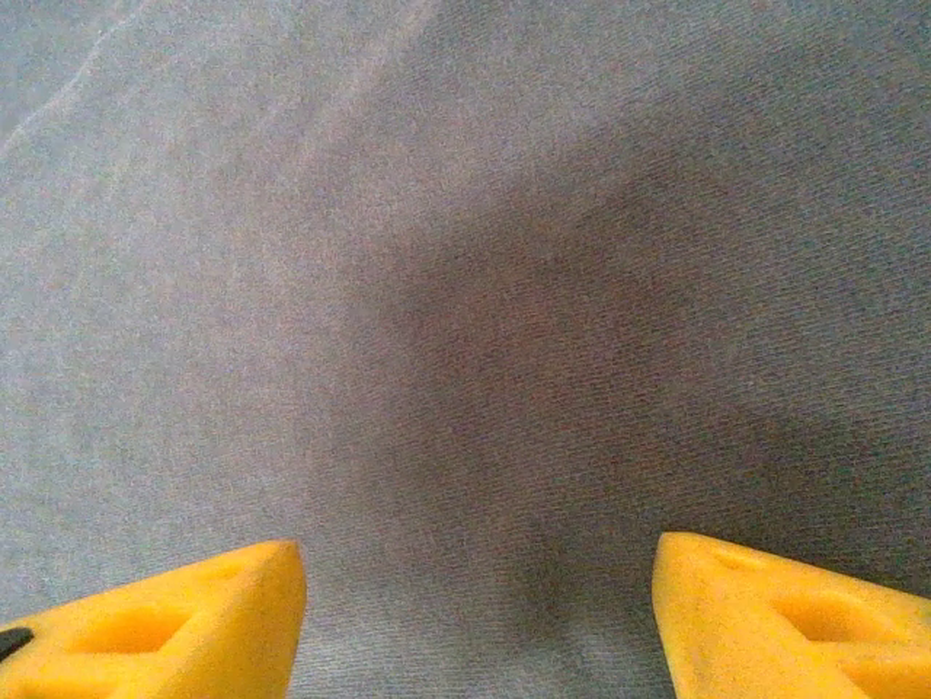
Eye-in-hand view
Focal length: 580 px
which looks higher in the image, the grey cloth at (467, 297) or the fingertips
The grey cloth at (467, 297).
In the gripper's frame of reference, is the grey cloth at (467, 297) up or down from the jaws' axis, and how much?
1.2 inches up.
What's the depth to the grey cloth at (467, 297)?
4.7 inches.
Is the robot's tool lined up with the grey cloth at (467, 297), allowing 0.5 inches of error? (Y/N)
N.
